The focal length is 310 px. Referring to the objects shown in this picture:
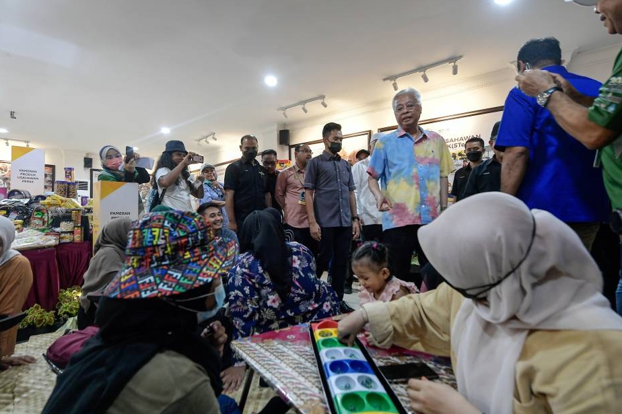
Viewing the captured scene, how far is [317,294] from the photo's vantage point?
1795 mm

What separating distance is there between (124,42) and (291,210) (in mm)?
2828

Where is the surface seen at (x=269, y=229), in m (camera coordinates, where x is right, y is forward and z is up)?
(-0.24, 1.78, -0.13)

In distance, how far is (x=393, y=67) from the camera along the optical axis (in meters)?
4.46

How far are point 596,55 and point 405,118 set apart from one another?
141 inches

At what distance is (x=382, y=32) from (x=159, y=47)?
2.66 metres

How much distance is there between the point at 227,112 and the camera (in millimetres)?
6413

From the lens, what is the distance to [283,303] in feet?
5.56

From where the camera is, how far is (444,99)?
5.02 meters

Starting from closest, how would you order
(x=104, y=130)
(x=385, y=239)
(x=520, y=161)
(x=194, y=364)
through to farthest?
(x=194, y=364) → (x=520, y=161) → (x=385, y=239) → (x=104, y=130)

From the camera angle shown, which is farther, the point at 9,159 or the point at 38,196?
the point at 9,159

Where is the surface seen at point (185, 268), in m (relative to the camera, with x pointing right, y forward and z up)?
(-0.32, 0.78, -0.16)

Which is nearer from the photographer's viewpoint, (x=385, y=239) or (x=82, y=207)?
(x=385, y=239)

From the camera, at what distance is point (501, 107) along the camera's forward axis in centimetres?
445

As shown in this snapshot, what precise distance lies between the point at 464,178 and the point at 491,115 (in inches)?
65.1

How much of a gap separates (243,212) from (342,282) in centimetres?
120

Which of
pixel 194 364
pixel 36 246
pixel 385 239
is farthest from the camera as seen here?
pixel 36 246

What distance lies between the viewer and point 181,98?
5543mm

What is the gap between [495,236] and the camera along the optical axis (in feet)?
1.98

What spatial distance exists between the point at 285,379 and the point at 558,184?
51.4 inches

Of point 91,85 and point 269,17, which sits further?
point 91,85

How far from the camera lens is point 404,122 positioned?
2081 millimetres

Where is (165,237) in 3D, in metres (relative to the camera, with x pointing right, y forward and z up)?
(-0.37, 0.77, -0.08)
